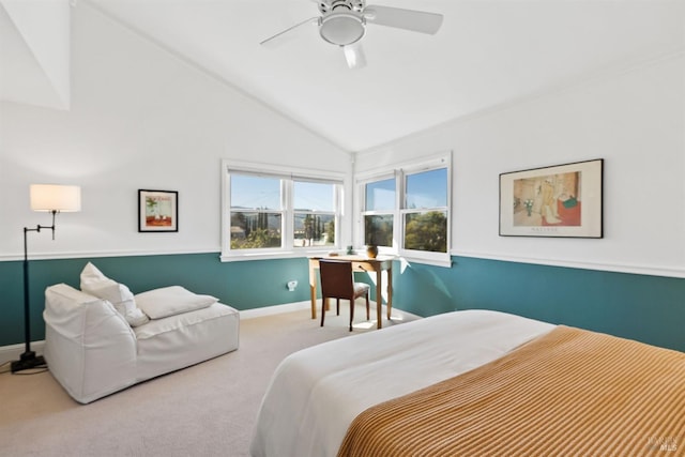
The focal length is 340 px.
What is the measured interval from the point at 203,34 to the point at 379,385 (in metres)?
3.55

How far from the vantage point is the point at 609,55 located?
2.39m

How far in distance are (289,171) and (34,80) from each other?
2.59m

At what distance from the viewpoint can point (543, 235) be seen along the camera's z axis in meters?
2.89

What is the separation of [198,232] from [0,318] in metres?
1.81

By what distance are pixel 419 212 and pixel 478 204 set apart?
0.88 meters

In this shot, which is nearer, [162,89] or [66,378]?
[66,378]

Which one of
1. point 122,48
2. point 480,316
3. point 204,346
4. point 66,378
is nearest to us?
point 480,316

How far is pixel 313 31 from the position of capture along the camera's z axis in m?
2.90

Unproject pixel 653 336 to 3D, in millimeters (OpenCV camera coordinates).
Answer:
(2137, 743, 2328)

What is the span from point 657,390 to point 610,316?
1.62 m

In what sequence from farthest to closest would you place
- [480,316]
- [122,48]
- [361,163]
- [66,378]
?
[361,163] > [122,48] > [66,378] > [480,316]

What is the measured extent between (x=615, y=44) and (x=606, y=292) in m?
1.75

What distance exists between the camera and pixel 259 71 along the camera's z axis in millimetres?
3645

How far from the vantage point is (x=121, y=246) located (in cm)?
349

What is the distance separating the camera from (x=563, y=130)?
2.77 metres

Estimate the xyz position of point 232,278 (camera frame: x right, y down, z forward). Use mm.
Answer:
(-1344, 616, 4148)

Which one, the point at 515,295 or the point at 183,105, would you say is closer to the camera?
the point at 515,295

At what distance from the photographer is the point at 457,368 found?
134 cm

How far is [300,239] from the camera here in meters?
4.80

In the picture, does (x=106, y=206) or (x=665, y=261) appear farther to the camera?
(x=106, y=206)

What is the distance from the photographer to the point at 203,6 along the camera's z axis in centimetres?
293

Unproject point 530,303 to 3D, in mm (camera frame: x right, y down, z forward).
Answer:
(1656, 661, 2986)
